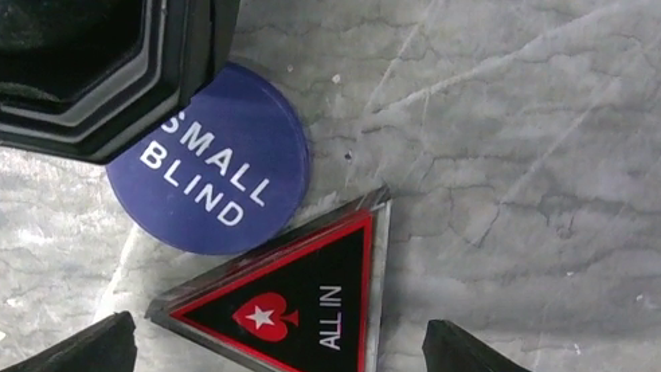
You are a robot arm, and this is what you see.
The distance from the fingertips to the red-and-black triangular plastic marker @ [278, 310] is 0.004 m.
